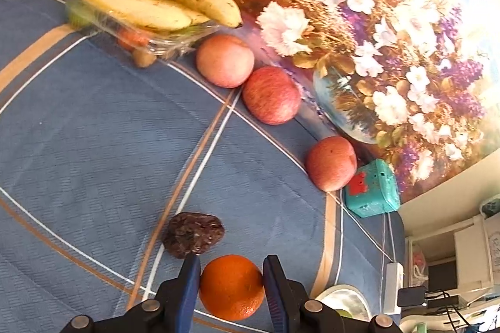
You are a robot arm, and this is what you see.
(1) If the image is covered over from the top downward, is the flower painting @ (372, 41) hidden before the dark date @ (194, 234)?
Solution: yes
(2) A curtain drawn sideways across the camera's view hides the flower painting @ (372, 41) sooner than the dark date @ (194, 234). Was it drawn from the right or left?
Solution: right
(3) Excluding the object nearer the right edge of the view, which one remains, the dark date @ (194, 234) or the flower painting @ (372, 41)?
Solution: the dark date
